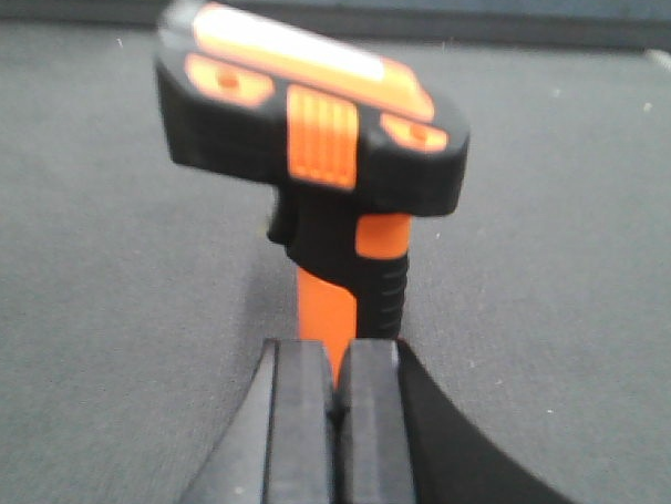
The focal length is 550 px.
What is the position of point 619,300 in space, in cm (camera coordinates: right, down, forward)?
(17.8, 3.1, 34.8)

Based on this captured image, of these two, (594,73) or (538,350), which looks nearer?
(538,350)

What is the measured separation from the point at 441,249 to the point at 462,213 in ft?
0.174

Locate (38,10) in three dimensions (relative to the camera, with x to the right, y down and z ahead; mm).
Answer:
(-410, -334, 749)

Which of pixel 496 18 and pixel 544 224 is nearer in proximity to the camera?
pixel 544 224

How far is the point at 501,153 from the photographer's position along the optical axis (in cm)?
50.7

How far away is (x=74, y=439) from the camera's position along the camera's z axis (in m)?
0.258

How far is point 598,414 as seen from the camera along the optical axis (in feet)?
0.917

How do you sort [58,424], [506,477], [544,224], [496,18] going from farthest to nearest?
[496,18] > [544,224] > [58,424] > [506,477]

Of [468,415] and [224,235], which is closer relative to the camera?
[468,415]

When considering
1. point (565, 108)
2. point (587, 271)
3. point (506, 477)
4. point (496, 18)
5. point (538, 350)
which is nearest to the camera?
point (506, 477)

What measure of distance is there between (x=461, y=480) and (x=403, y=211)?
0.111 m

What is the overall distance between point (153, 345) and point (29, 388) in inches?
2.41

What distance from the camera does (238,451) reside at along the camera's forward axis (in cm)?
8.2

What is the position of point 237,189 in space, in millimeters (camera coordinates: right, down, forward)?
(-78, -50, 436)

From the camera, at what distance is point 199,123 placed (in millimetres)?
148

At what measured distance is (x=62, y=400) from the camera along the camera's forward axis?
0.274 metres

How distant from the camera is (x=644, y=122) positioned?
0.573 metres

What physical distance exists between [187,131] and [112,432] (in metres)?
0.175

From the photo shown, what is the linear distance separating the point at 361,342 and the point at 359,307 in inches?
4.01

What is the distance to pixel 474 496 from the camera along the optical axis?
6.9cm

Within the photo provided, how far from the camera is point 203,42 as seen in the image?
156mm

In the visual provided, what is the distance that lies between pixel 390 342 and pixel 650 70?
2.462 feet
